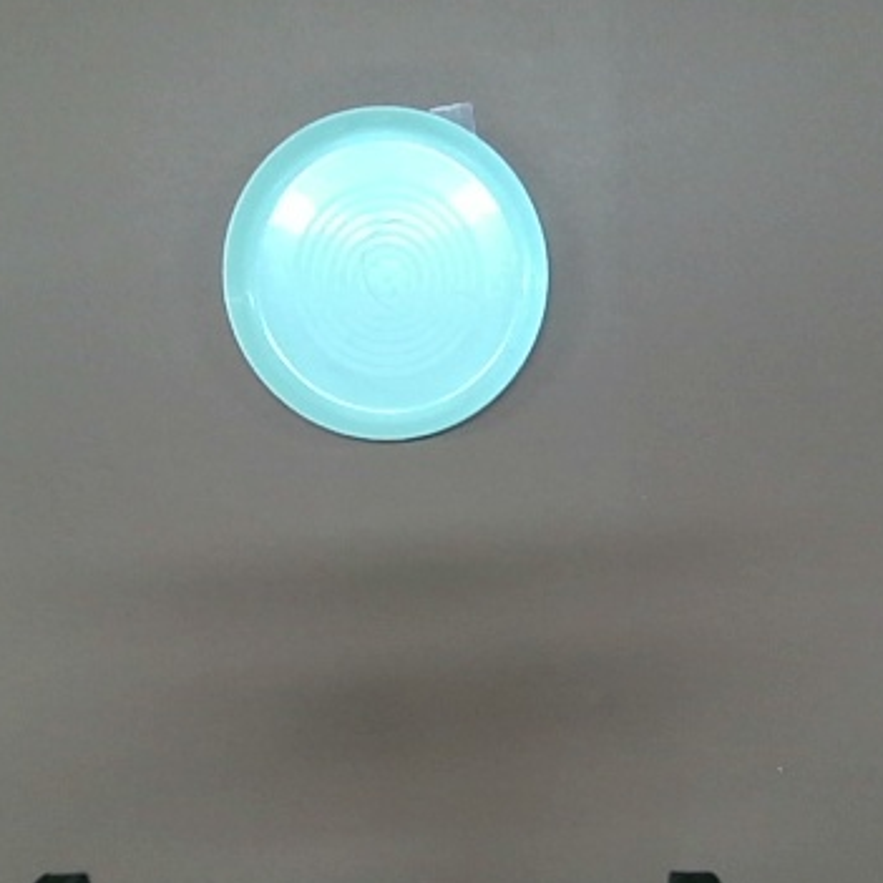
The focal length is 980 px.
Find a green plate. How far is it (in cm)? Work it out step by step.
Location: (386, 272)
Opposite edges: (386, 106), (386, 441)
Size in the image = 441 - 106 = 335 px
Real size ≈ 18.6 cm
Depth = focal length * real size / size in the image = 980 * 18.6 / 335 = 54.4 cm
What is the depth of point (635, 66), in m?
0.54
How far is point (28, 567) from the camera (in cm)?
60.0
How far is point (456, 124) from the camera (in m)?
0.55
